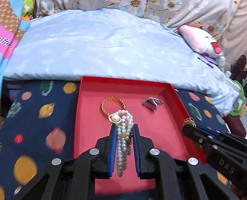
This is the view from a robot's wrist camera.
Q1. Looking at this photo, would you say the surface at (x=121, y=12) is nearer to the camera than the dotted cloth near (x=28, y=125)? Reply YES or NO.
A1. NO

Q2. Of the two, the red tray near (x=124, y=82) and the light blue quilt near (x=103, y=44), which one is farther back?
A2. the light blue quilt

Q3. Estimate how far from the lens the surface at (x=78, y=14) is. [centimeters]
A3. 69.6 centimeters

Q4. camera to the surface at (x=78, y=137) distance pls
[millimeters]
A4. 208 millimeters

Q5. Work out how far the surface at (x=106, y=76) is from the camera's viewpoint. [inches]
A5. 12.7 inches

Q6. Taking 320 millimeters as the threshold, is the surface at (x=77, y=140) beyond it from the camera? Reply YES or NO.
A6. NO

